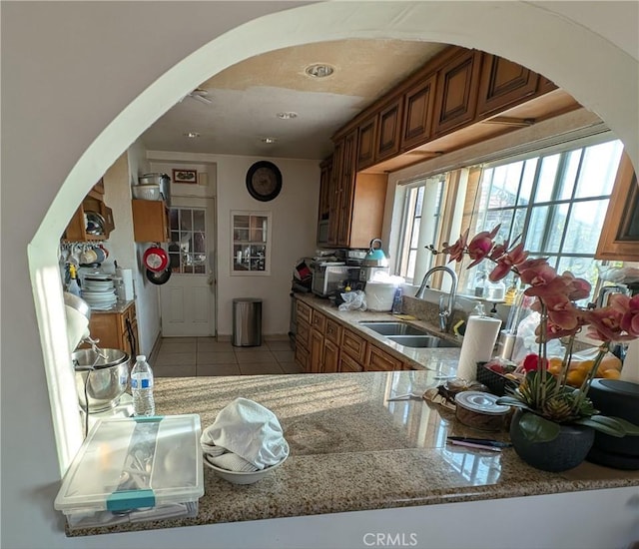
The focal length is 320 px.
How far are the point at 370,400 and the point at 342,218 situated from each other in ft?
8.27

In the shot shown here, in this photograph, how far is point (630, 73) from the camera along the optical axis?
2.44 feet

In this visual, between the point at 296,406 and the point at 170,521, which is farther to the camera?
the point at 296,406

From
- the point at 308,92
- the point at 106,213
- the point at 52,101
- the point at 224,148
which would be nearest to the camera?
the point at 52,101

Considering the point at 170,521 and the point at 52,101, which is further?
the point at 170,521

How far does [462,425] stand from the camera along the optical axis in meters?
1.06

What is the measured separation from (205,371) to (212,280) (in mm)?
1540

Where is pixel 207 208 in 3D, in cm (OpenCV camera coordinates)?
(-163, -96, 467)

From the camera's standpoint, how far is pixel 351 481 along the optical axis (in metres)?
0.77

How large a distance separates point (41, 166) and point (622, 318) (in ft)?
3.92

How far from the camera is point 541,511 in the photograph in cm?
84

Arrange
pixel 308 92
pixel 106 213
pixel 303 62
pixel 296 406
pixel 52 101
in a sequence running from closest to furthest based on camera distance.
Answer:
pixel 52 101 < pixel 296 406 < pixel 303 62 < pixel 308 92 < pixel 106 213

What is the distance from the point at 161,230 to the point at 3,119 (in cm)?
331

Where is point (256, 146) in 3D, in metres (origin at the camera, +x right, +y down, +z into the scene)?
(-0.78, -1.59, 3.97)

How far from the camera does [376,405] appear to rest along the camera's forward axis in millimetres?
1187

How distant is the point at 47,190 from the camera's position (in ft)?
1.80

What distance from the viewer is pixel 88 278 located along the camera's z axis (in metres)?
2.81

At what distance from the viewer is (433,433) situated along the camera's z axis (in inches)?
39.5

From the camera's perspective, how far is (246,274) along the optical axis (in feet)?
15.5

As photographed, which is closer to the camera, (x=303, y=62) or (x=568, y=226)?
(x=568, y=226)

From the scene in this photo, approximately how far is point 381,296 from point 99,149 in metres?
2.61

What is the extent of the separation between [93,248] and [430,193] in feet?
10.1

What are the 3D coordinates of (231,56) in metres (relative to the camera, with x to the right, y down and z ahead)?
(-0.17, -0.43, 0.64)
